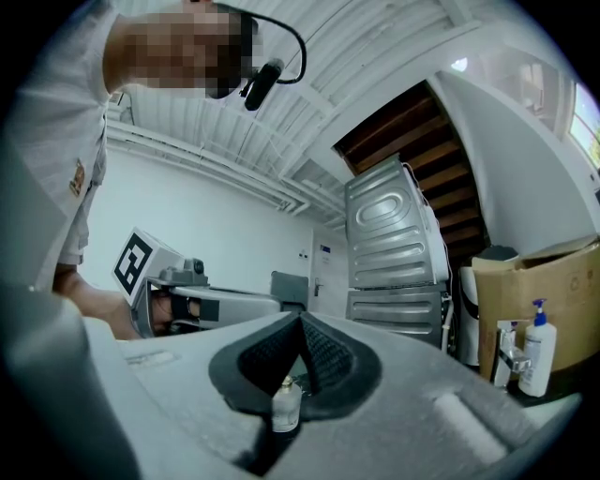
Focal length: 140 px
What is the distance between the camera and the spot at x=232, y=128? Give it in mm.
1467 millimetres
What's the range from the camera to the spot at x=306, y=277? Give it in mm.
2267 millimetres
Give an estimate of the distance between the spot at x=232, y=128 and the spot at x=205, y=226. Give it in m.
1.352 metres
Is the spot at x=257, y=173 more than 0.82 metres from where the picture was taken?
yes
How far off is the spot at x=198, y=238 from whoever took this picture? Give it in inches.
63.9 inches
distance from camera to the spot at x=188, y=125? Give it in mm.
1314 millimetres
